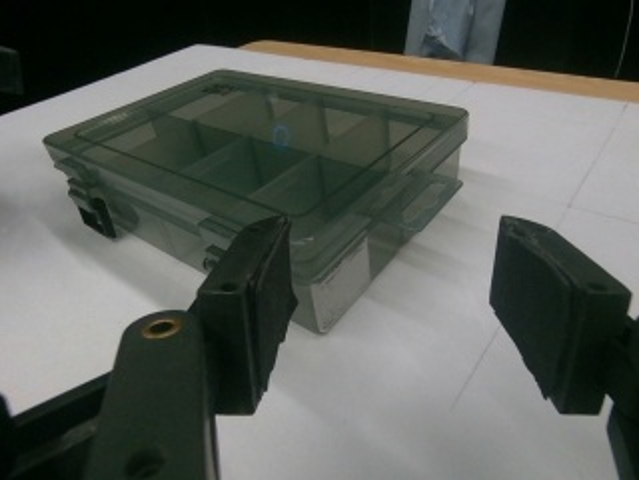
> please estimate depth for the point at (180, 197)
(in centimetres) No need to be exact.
roughly 18 centimetres
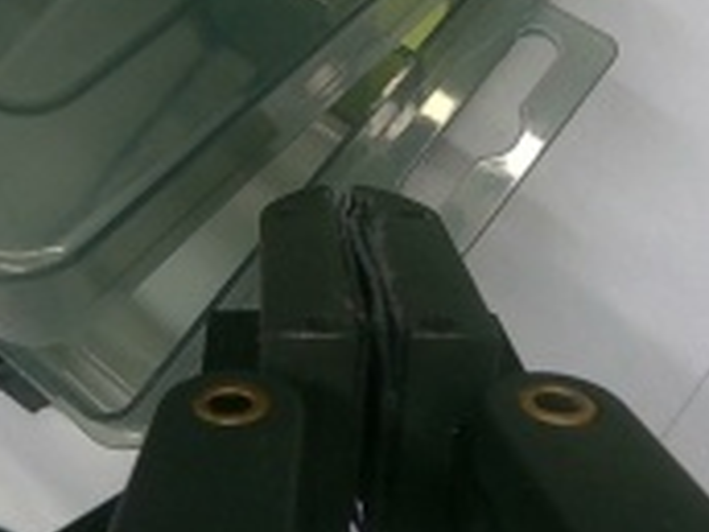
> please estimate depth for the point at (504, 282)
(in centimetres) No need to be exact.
roughly 15 centimetres
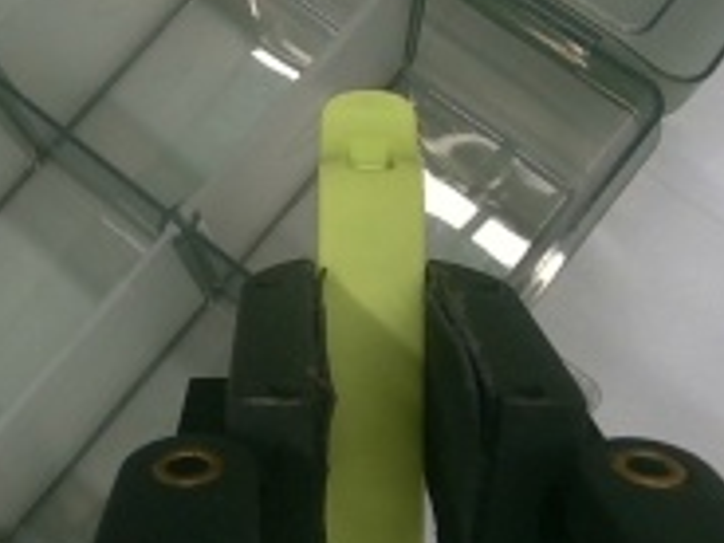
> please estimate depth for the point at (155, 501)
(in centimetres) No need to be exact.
roughly 6 centimetres
